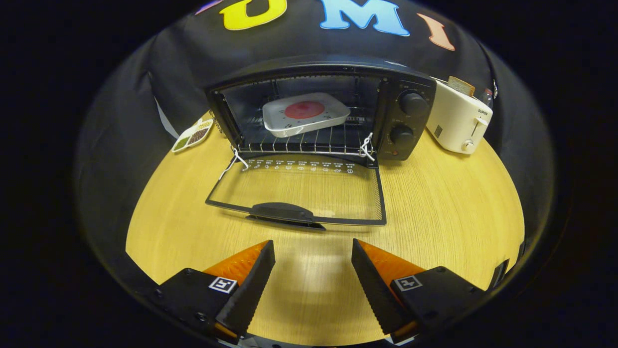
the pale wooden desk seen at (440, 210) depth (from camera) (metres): 0.19
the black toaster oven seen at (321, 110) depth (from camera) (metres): 0.28
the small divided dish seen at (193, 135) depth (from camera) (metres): 0.39
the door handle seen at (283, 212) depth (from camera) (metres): 0.18
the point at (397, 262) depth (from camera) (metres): 0.09
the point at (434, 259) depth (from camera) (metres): 0.13
